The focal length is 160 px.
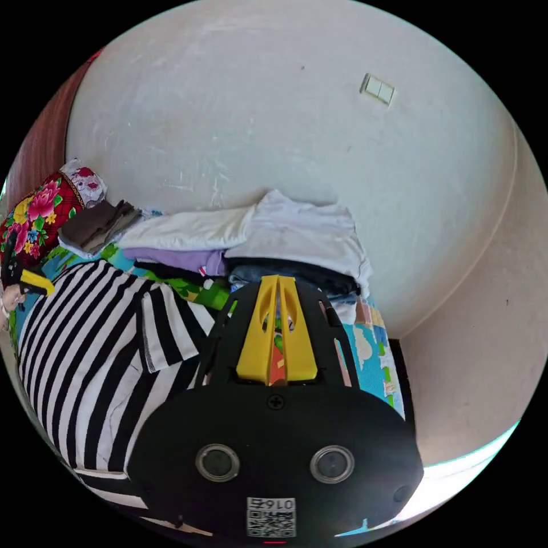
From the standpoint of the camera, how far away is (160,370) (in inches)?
9.70

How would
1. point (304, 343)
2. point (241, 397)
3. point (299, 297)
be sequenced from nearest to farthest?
point (241, 397), point (304, 343), point (299, 297)

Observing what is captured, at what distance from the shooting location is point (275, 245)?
37.4 centimetres

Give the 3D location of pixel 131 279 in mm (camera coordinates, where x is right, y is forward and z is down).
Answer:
(-439, 371, 3)

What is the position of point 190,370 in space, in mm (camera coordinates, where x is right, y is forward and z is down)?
(-171, 268, 186)

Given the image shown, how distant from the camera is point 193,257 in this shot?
40.7 cm

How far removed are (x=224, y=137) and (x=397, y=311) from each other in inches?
55.78

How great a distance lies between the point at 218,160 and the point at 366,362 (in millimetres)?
874

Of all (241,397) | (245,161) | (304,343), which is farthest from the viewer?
(245,161)

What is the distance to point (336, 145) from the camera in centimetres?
43.3

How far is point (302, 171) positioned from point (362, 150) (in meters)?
0.248

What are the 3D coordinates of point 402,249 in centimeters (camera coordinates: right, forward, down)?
(64.3, 65.4, -14.8)

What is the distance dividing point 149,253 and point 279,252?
0.402 metres

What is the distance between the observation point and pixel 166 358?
0.268m

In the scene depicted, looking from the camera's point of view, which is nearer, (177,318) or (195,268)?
(177,318)

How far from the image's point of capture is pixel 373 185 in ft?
1.638

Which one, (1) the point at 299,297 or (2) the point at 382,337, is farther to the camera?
(2) the point at 382,337

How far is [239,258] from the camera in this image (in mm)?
389

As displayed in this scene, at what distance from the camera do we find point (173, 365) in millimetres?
265

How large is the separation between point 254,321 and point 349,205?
0.667m

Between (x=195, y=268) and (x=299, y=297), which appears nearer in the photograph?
(x=299, y=297)

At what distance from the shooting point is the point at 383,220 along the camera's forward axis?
585 millimetres

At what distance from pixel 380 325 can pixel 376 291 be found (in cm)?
41.2
